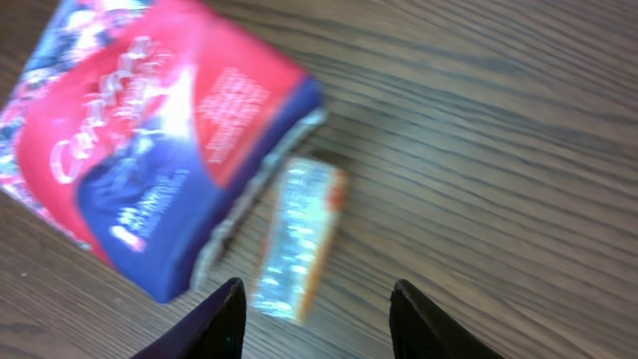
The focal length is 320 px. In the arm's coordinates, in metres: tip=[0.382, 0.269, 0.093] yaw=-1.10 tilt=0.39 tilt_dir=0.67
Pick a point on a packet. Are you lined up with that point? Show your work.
Packet: pixel (160, 110)
Going straight down, the gripper lands at: (324, 254)
Error right in the picture ≈ -0.070 m
Error up in the picture ≈ 0.061 m
Picture right, in the arm's axes = (cos(yaw), sin(yaw)) = (cos(-1.10), sin(-1.10)) = (0.454, -0.891)
Picture up, in the arm's axes = (-sin(yaw), cos(yaw)) = (0.891, 0.454)
Move = error right × picture right + error up × picture up = -0.070 × (0.454, -0.891) + 0.061 × (0.891, 0.454) = (0.023, 0.090) m
New position = tip + move = (0.382, 0.269) + (0.023, 0.090) = (0.405, 0.359) m
Length of the move = √(0.023² + 0.090²) = 0.093 m
Lined up (within 0.02 m)? 0.093 ≥ 0.02, so no
